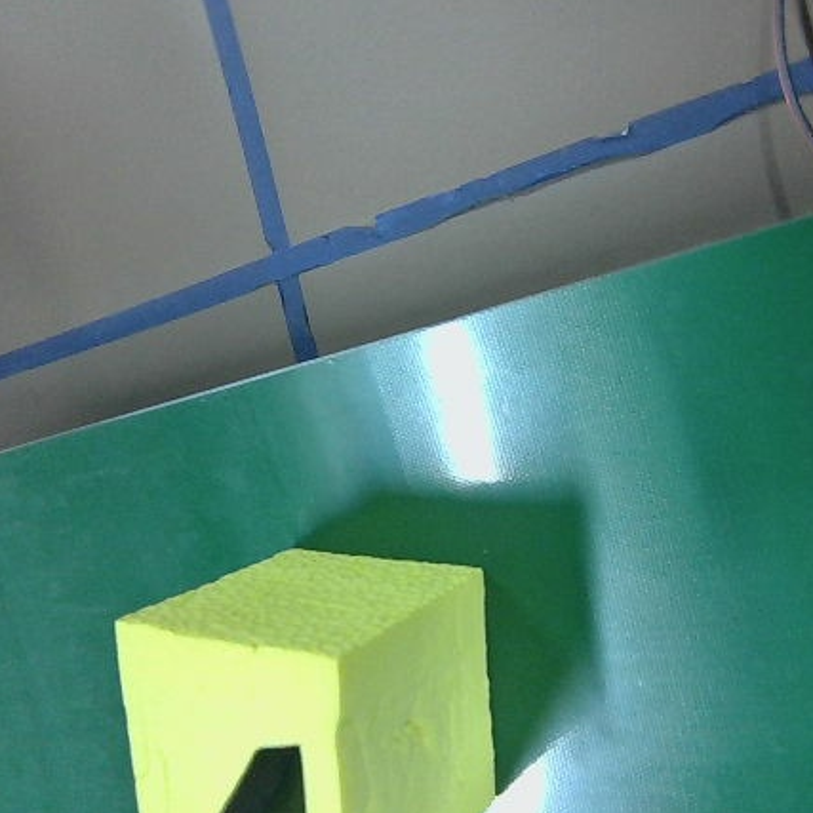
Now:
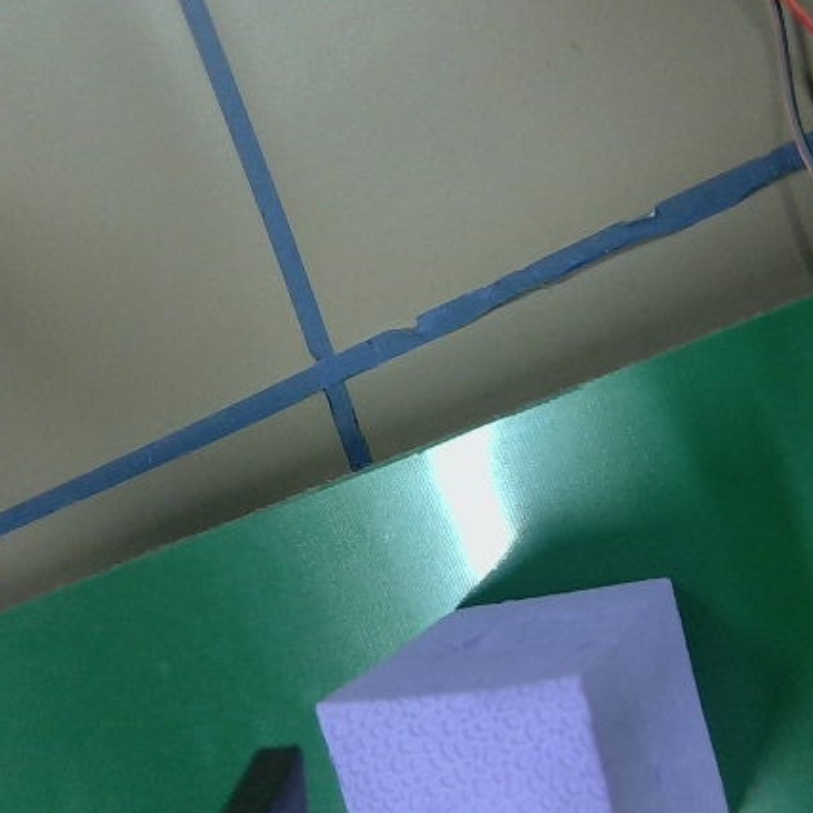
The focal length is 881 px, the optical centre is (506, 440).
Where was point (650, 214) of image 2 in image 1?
[622, 132]
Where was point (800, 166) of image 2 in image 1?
[779, 97]
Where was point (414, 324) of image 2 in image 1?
[372, 223]
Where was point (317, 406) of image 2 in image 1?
[267, 299]
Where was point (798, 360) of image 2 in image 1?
[733, 293]
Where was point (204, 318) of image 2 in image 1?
[163, 195]
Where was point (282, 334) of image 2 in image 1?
[240, 220]
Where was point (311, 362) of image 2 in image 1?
[266, 252]
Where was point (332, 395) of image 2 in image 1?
[284, 288]
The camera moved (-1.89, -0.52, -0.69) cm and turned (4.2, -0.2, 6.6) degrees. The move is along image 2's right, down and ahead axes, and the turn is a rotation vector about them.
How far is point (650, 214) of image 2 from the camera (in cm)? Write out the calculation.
Match in image 1: (622, 132)
Lens distortion: small
With the camera's turn undone = (622, 132) rotated by (-4.2, 0.2, -6.6) degrees = (591, 191)
Shift in x = 591 − 650 = -59 px
Pixels from centre = 591 − 506 = 85 px
Depth = (focal length × move right − pixels from centre × move ahead) ÷ shift = (881 × (-1.89) − 85 × (-0.69)) ÷ (-59) = (-1665.09 − (-58.65)) ÷ (-59) = -1606.44 ÷ (-59) = 27.2 cm
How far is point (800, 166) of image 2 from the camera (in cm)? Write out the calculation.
Match in image 1: (779, 97)
Lens distortion: small
With the camera's turn undone = (779, 97) rotated by (-4.2, 0.2, -6.6) degrees = (739, 141)
Shift in x = 739 − 800 = -61 px
Pixels from centre = 739 − 506 = 233 px
Depth = (focal length × move right − pixels from centre × move ahead) ÷ shift = (881 × (-1.89) − 233 × (-0.69)) ÷ (-61) = (-1665.09 − (-160.77)) ÷ (-61) = -1504.32 ÷ (-61) = 24.7 cm
